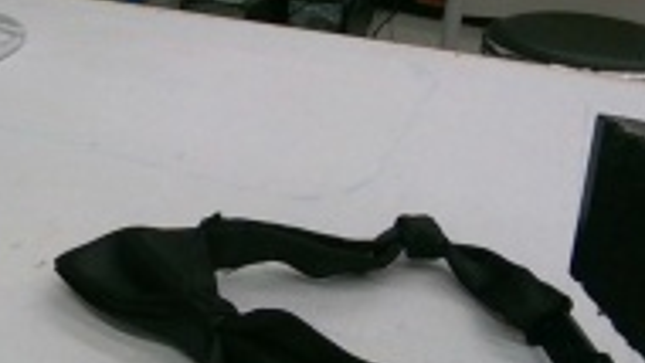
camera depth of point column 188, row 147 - 31 centimetres.
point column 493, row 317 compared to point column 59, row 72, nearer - Point column 493, row 317.
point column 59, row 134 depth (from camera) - 31 centimetres.
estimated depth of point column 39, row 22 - 46 centimetres.
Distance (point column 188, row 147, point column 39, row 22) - 22 centimetres.
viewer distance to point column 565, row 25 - 134 centimetres.
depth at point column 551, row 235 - 27 centimetres.
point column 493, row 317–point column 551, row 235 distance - 5 centimetres.
